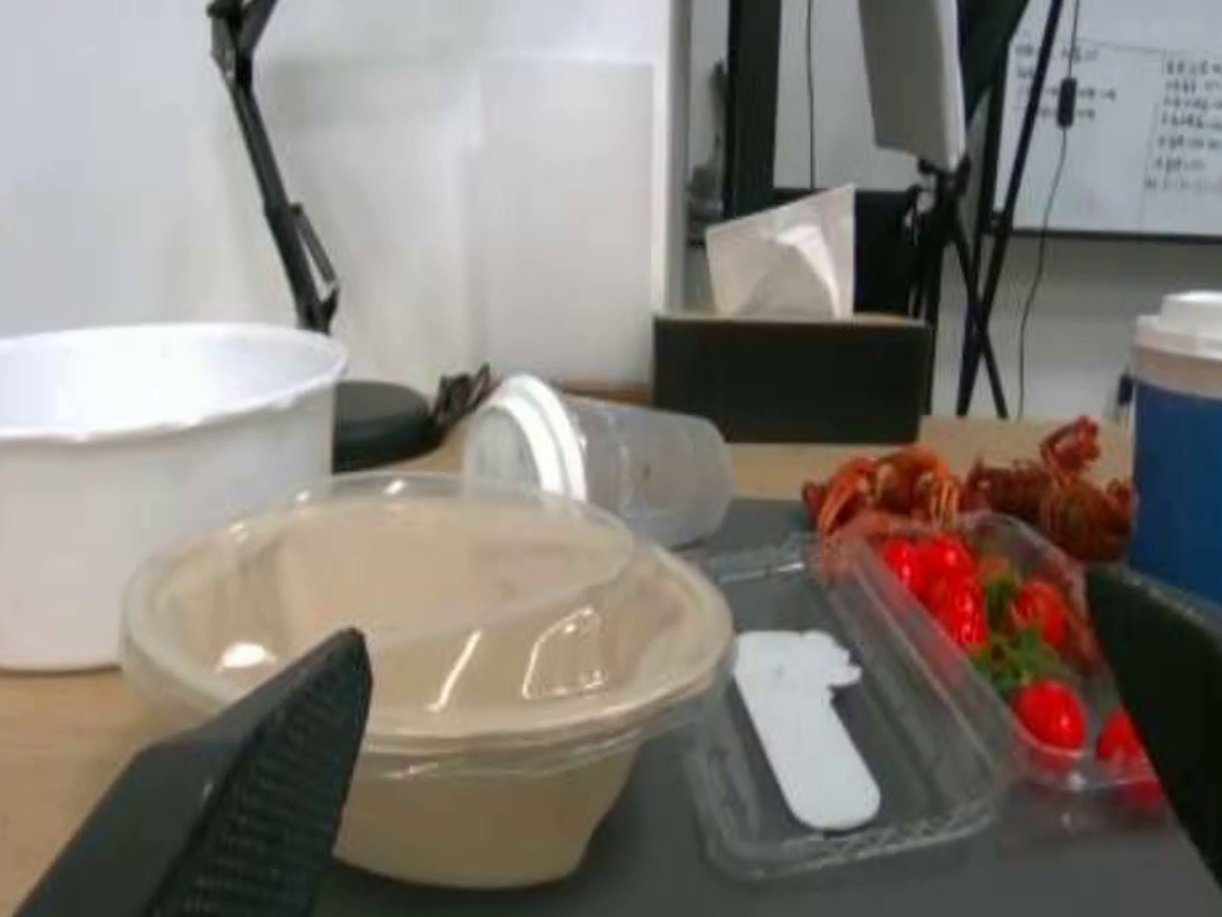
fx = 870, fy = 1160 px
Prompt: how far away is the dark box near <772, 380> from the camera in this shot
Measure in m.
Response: 0.706 m

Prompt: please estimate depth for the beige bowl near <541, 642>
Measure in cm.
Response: 24.8 cm

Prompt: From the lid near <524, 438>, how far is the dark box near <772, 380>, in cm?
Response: 34.5 cm

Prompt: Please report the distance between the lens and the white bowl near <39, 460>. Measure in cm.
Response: 34.7 cm

